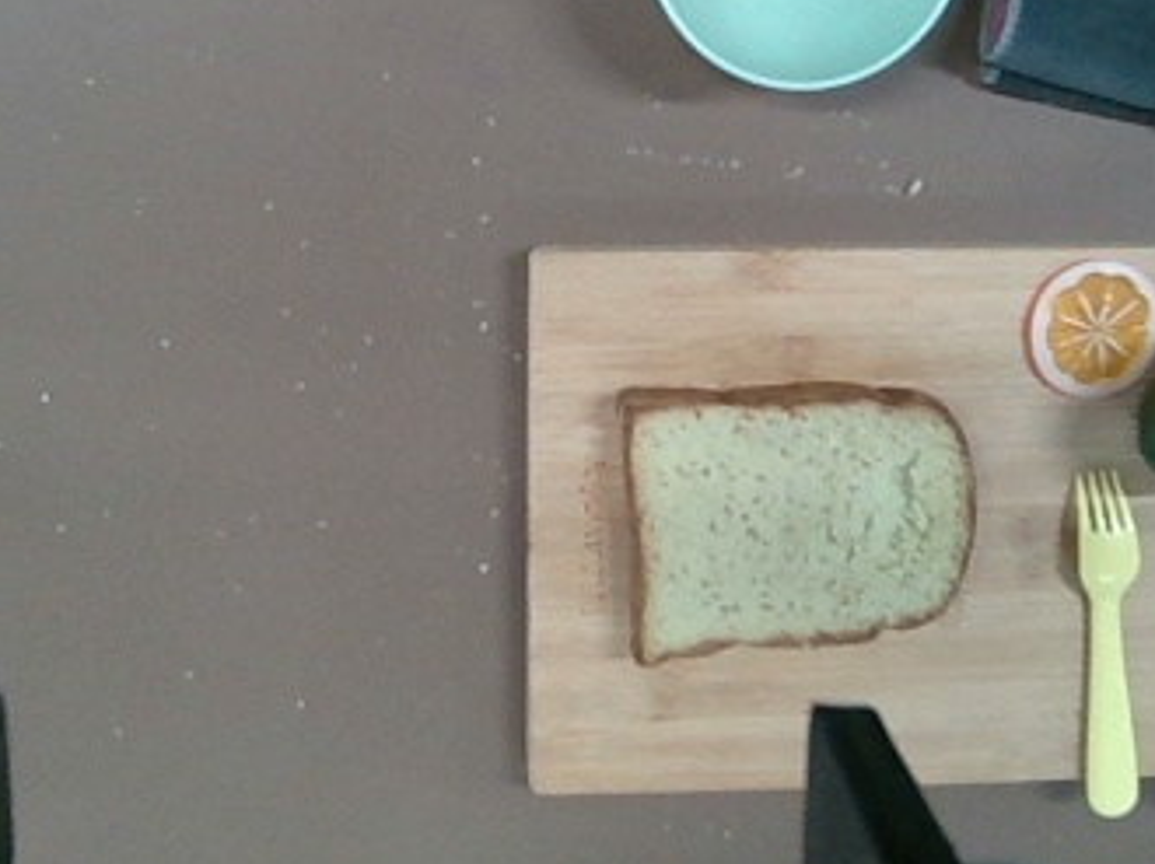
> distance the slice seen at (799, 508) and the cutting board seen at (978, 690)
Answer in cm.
12.6 centimetres
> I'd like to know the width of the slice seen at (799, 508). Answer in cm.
13.9 centimetres
